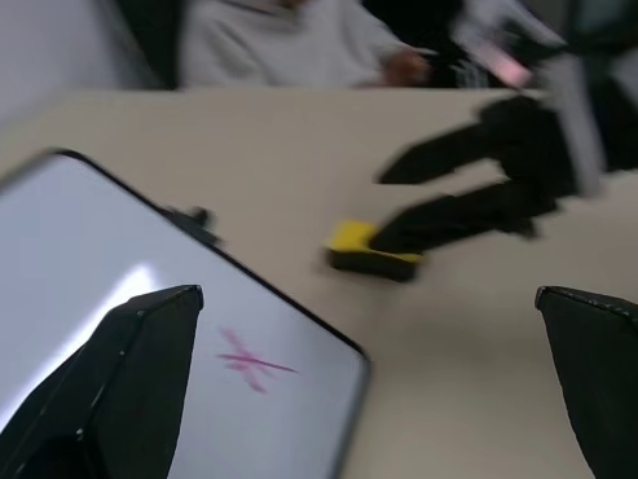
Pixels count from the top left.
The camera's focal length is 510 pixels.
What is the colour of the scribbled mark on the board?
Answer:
Pinkish red.
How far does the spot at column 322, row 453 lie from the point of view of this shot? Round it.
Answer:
24 cm.
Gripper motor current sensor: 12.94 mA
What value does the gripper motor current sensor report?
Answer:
12.94 mA
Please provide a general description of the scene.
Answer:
A whiteboard with a small scribble rests on a pale tabletop, and a small two-toned block lies beyond it. A dark robotic gripper reaches towards the block from the right, while a person in light clothing is partly visible in the background. Two dark fingers of the camera's own gripper appear at the lower edges of the view.
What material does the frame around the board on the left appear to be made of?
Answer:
The frame appears to be made of dark plastic or painted metal.
